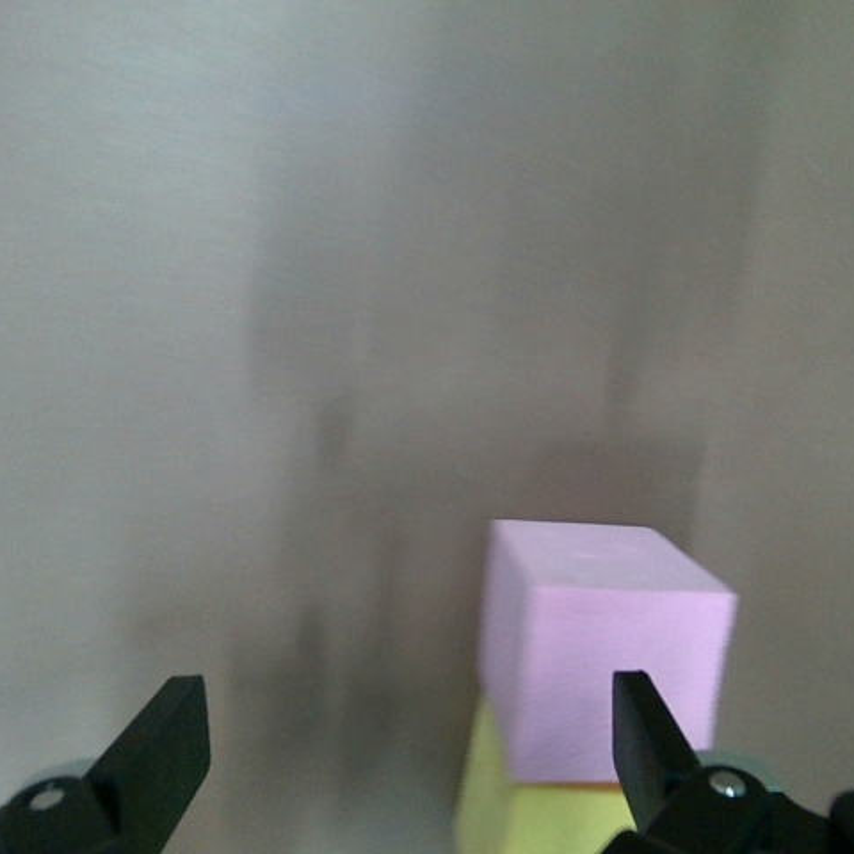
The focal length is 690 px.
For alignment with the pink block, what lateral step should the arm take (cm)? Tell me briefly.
Should be 4.7 centimeters to the right.

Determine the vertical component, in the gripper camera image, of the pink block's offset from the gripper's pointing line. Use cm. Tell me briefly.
Around 0.9 centimeters up, I think.

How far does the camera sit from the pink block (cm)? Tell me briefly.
18.8 centimeters from the camera.

